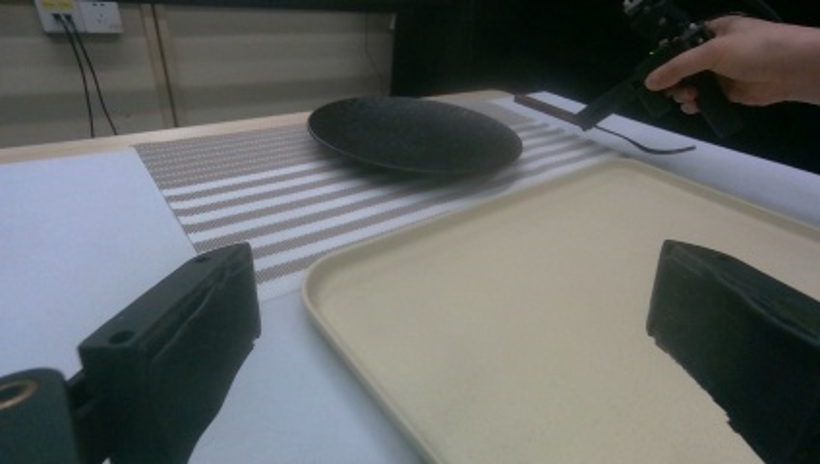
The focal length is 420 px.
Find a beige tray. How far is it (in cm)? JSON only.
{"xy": [581, 319], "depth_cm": 23.4}
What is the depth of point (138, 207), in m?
0.29
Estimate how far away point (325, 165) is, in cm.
37.7
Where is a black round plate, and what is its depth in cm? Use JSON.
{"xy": [416, 134], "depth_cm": 44.3}
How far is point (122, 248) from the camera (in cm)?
25.1
